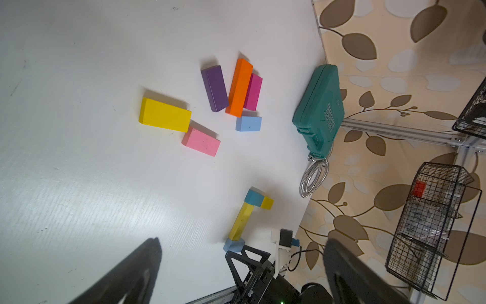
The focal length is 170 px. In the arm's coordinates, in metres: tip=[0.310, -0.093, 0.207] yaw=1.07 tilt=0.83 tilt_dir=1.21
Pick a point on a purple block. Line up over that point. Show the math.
Purple block: pixel (213, 79)
Spot straight below the gripper: (132, 155)
Error right in the image ~ 0.119 m
Error up in the image ~ 0.085 m
Image right, in the arm's axes = (cos(yaw), sin(yaw)) = (cos(1.07), sin(1.07)) = (0.480, 0.877)
Image up, in the arm's axes = (-sin(yaw), cos(yaw)) = (-0.877, 0.480)
Move = error right * image right + error up * image up = 0.119 * (0.480, 0.877) + 0.085 * (-0.877, 0.480) = (-0.017, 0.145) m
Goal = tip + move = (0.310, -0.093) + (-0.017, 0.145) = (0.293, 0.052) m
Distance to move = sqrt((-0.017)**2 + 0.145**2) = 0.146 m
Already lined up (within 0.02 m)? 0.146 >= 0.02, so no
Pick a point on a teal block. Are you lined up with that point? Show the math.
Teal block: pixel (254, 198)
Spot straight below the gripper: (132, 155)
Error right in the image ~ 0.222 m
Error up in the image ~ -0.169 m
Image right, in the arm's axes = (cos(yaw), sin(yaw)) = (cos(1.07), sin(1.07)) = (0.480, 0.877)
Image up, in the arm's axes = (-sin(yaw), cos(yaw)) = (-0.877, 0.480)
Move = error right * image right + error up * image up = 0.222 * (0.480, 0.877) + (-0.169) * (-0.877, 0.480) = (0.255, 0.114) m
Goal = tip + move = (0.310, -0.093) + (0.255, 0.114) = (0.565, 0.021) m
Distance to move = sqrt(0.255**2 + 0.114**2) = 0.279 m
Lined up (within 0.02 m)? 0.279 >= 0.02, so no
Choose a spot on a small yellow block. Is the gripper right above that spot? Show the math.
Small yellow block: pixel (159, 114)
Spot straight below the gripper: (132, 155)
Error right in the image ~ 0.034 m
Error up in the image ~ 0.046 m
Image right, in the arm's axes = (cos(yaw), sin(yaw)) = (cos(1.07), sin(1.07)) = (0.480, 0.877)
Image up, in the arm's axes = (-sin(yaw), cos(yaw)) = (-0.877, 0.480)
Move = error right * image right + error up * image up = 0.034 * (0.480, 0.877) + 0.046 * (-0.877, 0.480) = (-0.024, 0.052) m
Goal = tip + move = (0.310, -0.093) + (-0.024, 0.052) = (0.286, -0.041) m
Distance to move = sqrt((-0.024)**2 + 0.052**2) = 0.057 m
Lined up (within 0.02 m)? 0.057 >= 0.02, so no
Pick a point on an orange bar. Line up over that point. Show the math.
Orange bar: pixel (243, 70)
Spot straight below the gripper: (132, 155)
Error right in the image ~ 0.182 m
Error up in the image ~ 0.099 m
Image right, in the arm's axes = (cos(yaw), sin(yaw)) = (cos(1.07), sin(1.07)) = (0.480, 0.877)
Image up, in the arm's axes = (-sin(yaw), cos(yaw)) = (-0.877, 0.480)
Move = error right * image right + error up * image up = 0.182 * (0.480, 0.877) + 0.099 * (-0.877, 0.480) = (0.001, 0.207) m
Goal = tip + move = (0.310, -0.093) + (0.001, 0.207) = (0.311, 0.114) m
Distance to move = sqrt(0.001**2 + 0.207**2) = 0.207 m
Already lined up (within 0.02 m)? 0.207 >= 0.02, so no
